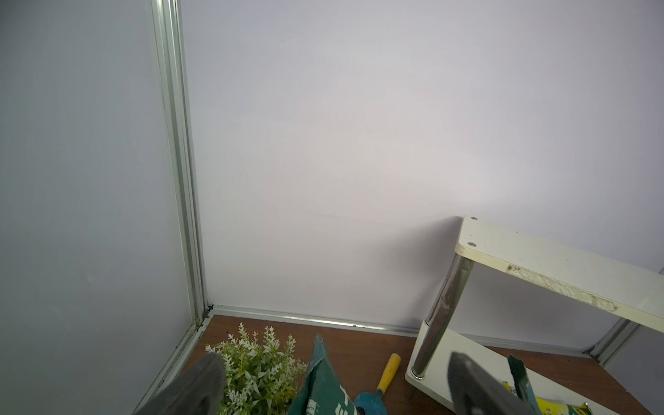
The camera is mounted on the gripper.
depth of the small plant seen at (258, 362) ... 31.3 cm
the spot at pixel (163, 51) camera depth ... 38.6 cm
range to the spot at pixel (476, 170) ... 47.7 cm
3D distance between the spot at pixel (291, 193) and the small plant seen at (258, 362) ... 30.4 cm
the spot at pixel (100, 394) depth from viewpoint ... 35.5 cm
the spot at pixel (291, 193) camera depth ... 50.9 cm
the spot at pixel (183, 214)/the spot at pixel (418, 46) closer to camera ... the spot at pixel (418, 46)
